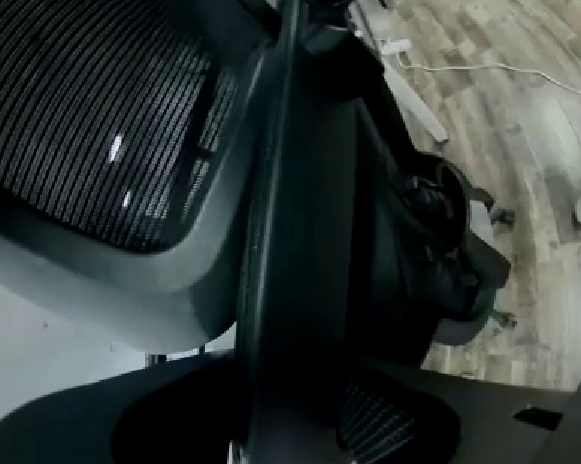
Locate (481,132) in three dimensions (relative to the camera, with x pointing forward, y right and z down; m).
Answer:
(0.815, 0.885, -0.472)

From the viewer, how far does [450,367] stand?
74.2 cm

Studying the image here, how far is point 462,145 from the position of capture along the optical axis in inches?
35.41

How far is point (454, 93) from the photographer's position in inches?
36.44

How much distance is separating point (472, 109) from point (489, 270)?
3.139ft

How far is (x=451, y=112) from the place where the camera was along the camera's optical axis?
94.6 centimetres

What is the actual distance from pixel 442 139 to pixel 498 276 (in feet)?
2.900

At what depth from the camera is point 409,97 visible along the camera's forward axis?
2.568 feet

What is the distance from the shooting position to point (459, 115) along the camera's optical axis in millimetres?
910

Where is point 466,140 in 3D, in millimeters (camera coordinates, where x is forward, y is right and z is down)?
(880, 843, -443)

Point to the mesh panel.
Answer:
(63,82)

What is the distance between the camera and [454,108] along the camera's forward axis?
931 millimetres

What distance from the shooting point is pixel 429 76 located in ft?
3.470
